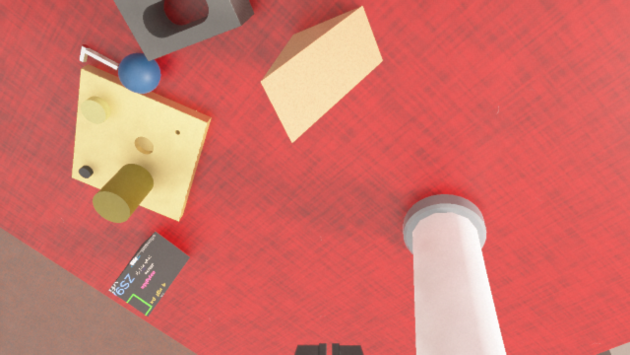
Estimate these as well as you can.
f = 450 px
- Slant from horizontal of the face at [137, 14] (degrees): 1°
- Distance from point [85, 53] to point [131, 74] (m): 0.08 m
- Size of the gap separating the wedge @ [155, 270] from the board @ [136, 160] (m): 0.05 m
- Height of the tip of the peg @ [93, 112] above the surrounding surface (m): 0.01 m
